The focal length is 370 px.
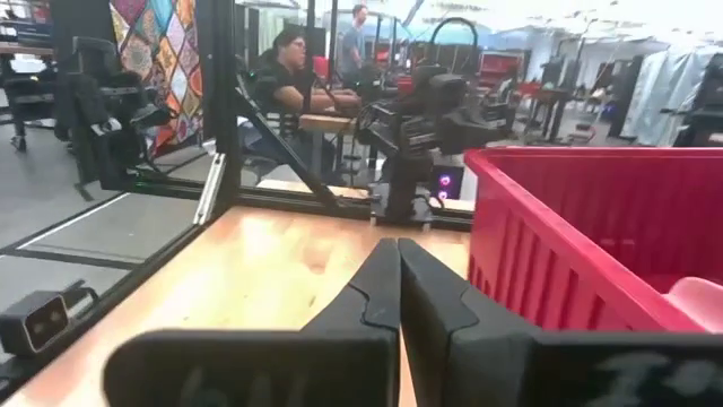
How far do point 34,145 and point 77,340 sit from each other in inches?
187.95

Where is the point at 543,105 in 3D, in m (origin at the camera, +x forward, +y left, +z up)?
(5.015, -2.503, 1.318)

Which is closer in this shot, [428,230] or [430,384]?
[430,384]

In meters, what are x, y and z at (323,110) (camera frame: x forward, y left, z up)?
(2.249, 0.225, 0.560)

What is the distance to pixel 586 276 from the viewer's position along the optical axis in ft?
0.764

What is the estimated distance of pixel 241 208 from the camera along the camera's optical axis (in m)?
0.783

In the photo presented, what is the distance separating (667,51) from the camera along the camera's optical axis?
4.173 meters

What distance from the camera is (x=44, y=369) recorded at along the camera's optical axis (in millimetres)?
365

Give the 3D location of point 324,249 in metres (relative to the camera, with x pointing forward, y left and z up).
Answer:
(0.642, 0.062, -0.081)

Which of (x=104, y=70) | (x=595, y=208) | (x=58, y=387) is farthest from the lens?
(x=104, y=70)

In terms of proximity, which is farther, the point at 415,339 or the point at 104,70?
the point at 104,70

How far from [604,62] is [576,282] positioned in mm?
5689

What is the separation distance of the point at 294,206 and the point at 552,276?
1.891ft

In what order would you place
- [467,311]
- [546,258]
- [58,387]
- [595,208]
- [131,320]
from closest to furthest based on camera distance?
[467,311] < [546,258] < [58,387] < [131,320] < [595,208]

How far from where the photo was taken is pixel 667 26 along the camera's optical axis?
171.04 inches

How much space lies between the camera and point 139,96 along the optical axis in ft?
2.238

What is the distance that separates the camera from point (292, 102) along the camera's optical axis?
2364 mm

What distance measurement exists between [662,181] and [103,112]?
89.7cm

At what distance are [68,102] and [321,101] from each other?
1769 millimetres

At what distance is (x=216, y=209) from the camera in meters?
0.742

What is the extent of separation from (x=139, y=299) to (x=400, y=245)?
495 millimetres

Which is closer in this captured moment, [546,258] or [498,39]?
[546,258]

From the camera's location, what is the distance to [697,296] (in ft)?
1.533
